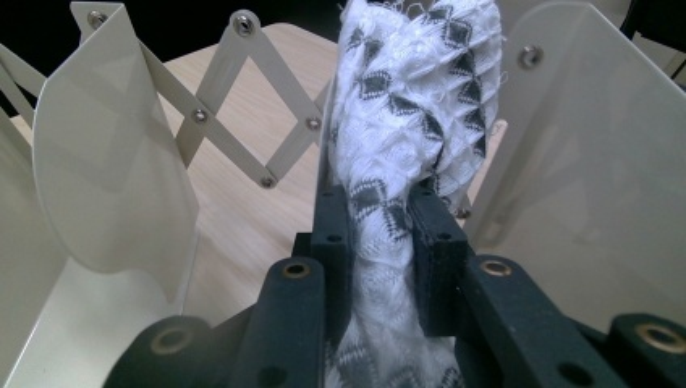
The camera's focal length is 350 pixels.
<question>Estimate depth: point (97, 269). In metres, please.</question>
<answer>0.129 metres</answer>
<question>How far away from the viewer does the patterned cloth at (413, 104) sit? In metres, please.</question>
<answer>0.094 metres</answer>
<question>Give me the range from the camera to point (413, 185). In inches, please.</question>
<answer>3.7 inches</answer>
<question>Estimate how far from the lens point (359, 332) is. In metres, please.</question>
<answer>0.084 metres</answer>
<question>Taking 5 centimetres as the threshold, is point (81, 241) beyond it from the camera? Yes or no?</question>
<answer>yes</answer>
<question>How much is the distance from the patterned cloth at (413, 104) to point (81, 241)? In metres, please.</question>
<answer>0.119 metres</answer>
